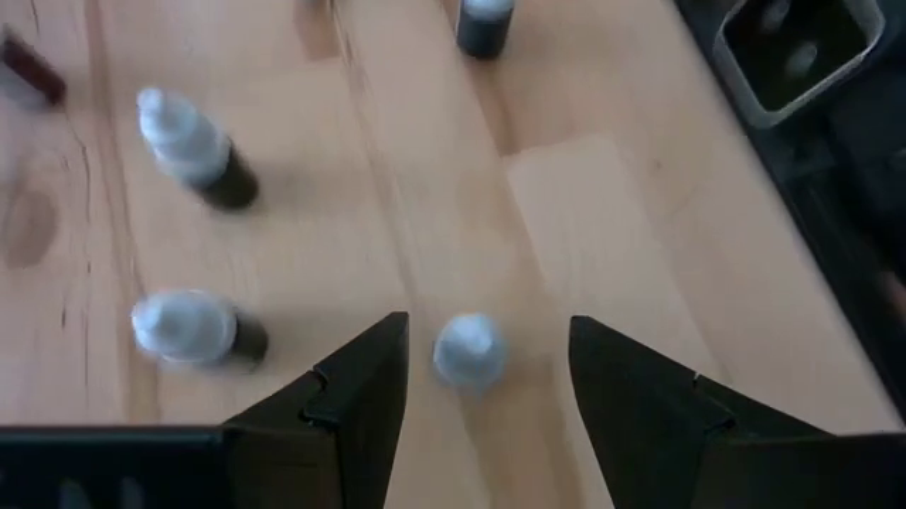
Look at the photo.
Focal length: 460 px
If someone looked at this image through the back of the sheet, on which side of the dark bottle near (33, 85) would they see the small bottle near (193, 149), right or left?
Left

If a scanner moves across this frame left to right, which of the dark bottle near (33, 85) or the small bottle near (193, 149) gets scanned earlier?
The dark bottle

